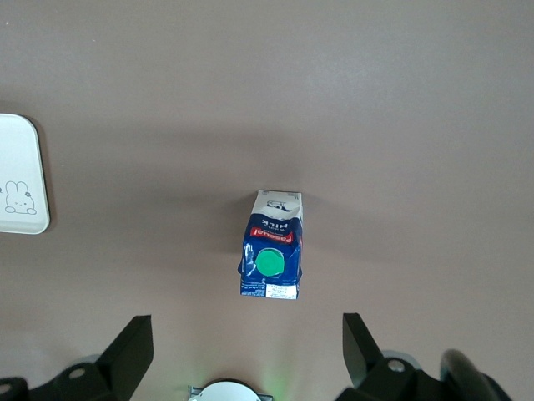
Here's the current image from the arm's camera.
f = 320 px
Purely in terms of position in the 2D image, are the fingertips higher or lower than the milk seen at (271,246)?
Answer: Lower.
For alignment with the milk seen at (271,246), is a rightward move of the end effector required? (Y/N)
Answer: Y.
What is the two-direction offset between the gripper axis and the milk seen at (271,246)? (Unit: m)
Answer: 0.016 m right / 0.020 m down.
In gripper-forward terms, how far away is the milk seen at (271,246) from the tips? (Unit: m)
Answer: Approximately 0.224 m.
